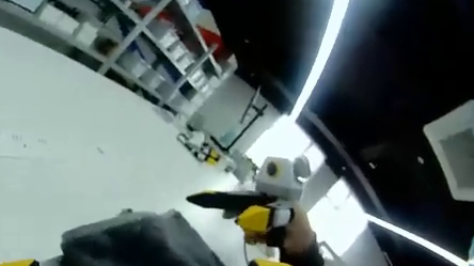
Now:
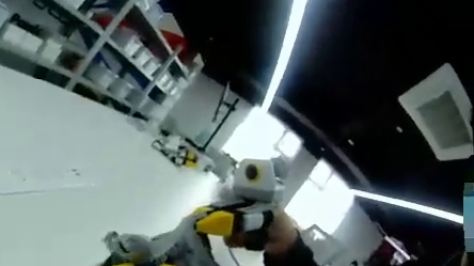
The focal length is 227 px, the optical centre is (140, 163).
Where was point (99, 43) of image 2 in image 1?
[135, 32]
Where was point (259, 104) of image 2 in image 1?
[288, 112]
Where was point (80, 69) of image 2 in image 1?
[114, 56]
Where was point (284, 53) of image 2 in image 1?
[317, 66]
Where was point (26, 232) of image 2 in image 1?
[43, 195]
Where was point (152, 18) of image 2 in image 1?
[189, 13]
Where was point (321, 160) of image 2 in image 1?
[341, 179]
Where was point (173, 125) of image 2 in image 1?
[200, 122]
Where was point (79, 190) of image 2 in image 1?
[99, 167]
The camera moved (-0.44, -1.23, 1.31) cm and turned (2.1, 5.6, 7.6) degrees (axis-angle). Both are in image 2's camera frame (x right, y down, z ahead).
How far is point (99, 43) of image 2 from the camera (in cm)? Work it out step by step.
Same point in image 1: (135, 32)
Lens distortion: too large to triangulate
Depth ≈ 215.7 cm
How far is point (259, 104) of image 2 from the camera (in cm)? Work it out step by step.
Same point in image 1: (288, 112)
Lens distortion: too large to triangulate
Depth ≈ 552.6 cm
